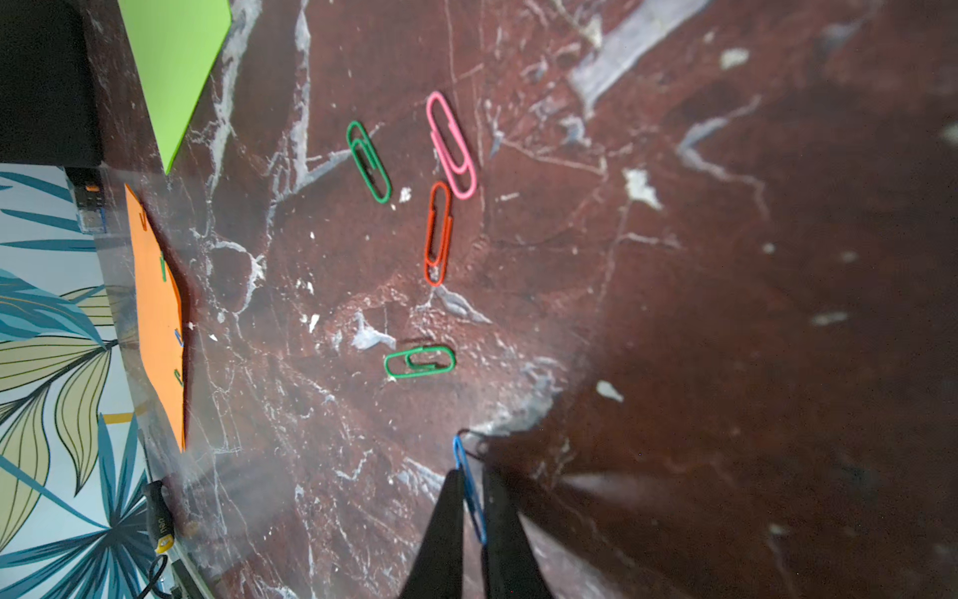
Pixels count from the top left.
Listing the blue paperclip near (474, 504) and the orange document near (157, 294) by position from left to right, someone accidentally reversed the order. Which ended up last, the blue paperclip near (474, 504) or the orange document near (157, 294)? The orange document
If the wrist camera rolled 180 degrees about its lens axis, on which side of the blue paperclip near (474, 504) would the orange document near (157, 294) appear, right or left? Right
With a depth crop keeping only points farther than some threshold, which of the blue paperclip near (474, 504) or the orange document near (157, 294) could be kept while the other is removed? The orange document
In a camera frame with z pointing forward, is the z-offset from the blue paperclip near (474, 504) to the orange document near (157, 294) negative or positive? Positive
